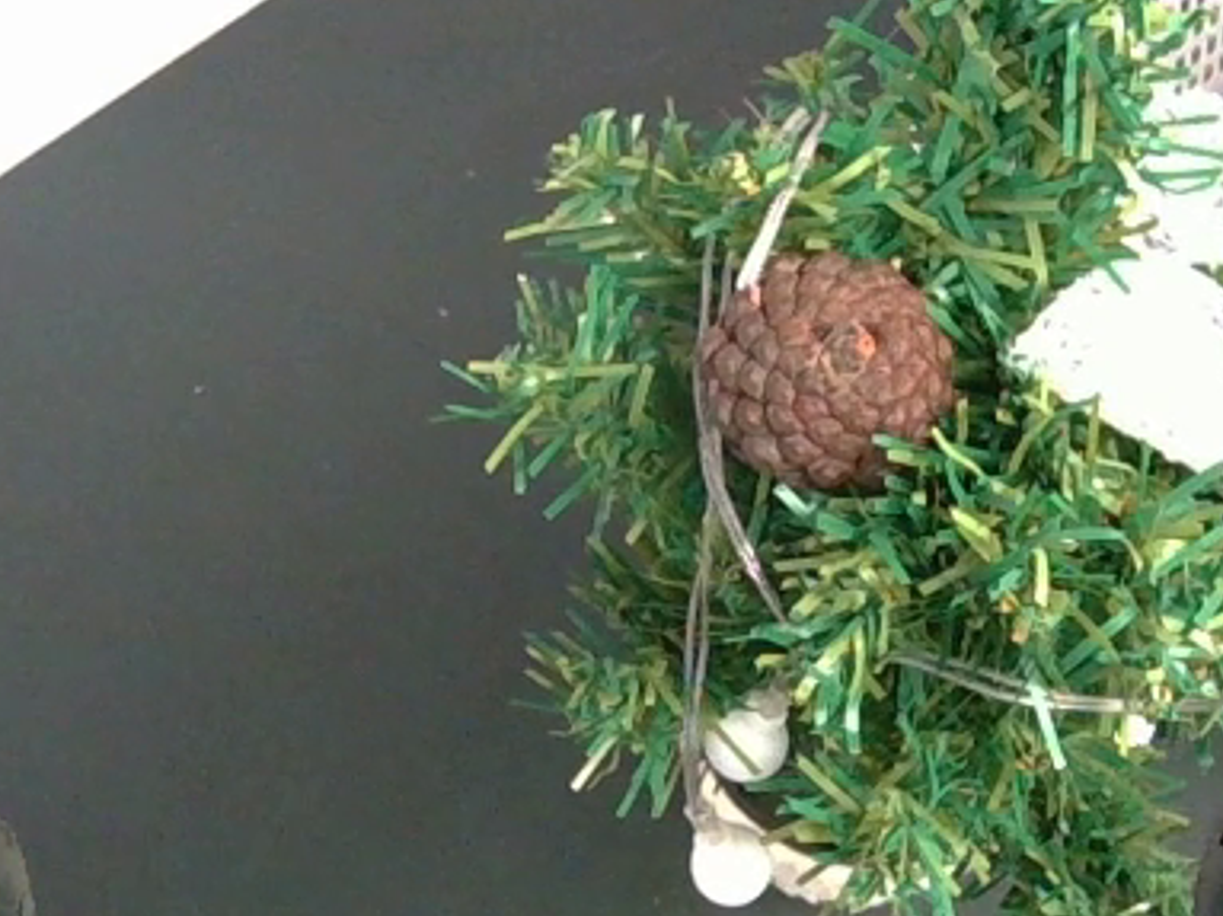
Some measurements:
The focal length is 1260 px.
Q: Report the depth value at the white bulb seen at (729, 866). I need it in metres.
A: 0.236 metres
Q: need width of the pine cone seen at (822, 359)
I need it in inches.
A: 1.3 inches
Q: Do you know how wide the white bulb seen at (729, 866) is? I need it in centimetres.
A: 1.5 centimetres
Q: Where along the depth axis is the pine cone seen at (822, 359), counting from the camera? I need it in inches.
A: 7.5 inches
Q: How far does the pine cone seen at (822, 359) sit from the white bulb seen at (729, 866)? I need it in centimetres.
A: 10.3 centimetres
